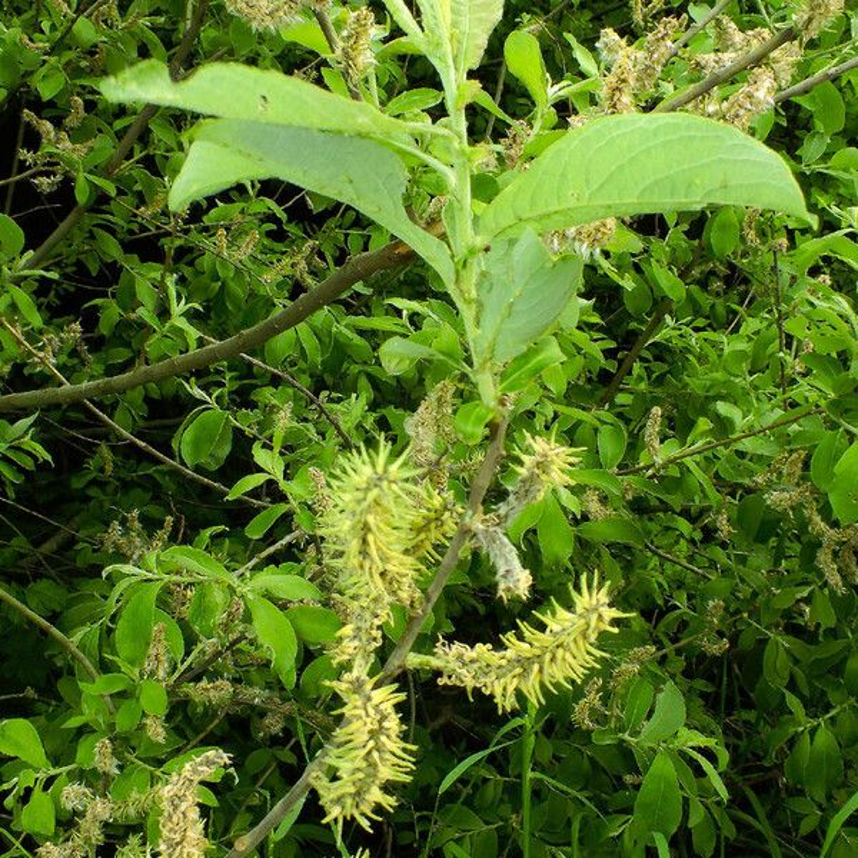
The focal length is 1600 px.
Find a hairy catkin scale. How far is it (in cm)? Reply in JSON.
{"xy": [371, 546], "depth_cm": 31.3}
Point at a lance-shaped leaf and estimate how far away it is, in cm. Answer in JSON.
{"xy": [642, 173], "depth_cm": 31.4}
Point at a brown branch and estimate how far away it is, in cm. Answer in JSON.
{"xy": [402, 644], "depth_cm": 33.5}
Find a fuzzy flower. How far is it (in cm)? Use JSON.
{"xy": [531, 651], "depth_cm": 33.4}
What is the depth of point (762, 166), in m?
0.30
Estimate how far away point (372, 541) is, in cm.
31.3
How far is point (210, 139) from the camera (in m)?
0.31
